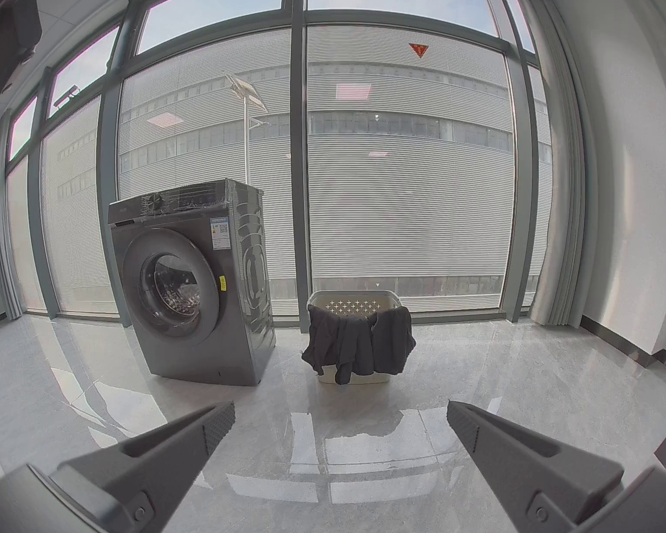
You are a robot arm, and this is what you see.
**How far from the camera would you say the point at column 522, row 140 is? A rough figure will do.**
115 centimetres

**For the point at column 344, row 122 and the point at column 240, row 189, which is farther from the camera?**
the point at column 344, row 122

**Work out how far the point at column 543, row 278 is from the camera's viewpoint. A rough figure will do.**
121 centimetres

**Please tell me the depth of the point at column 243, row 243 as seen from the camera. A rough figure will do.**
83 centimetres

